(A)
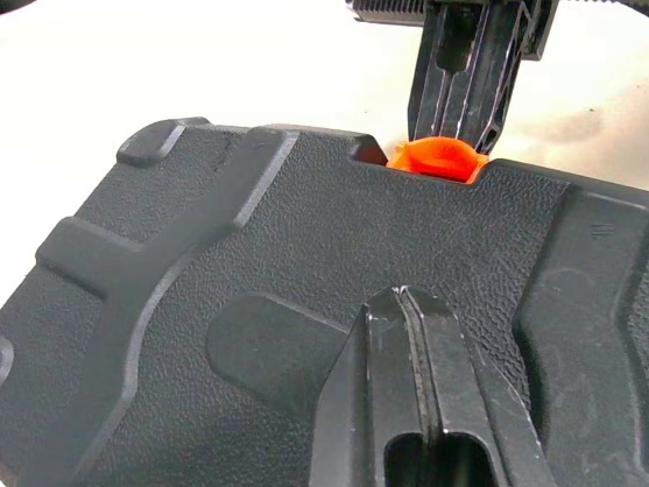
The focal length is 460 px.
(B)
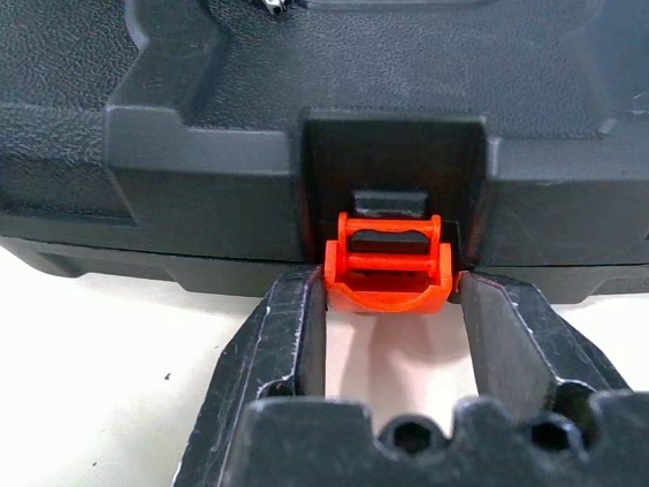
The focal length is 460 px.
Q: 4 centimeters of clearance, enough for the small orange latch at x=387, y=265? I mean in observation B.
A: yes
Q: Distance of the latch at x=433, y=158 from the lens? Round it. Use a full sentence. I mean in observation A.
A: The depth of the latch at x=433, y=158 is 14 centimeters.
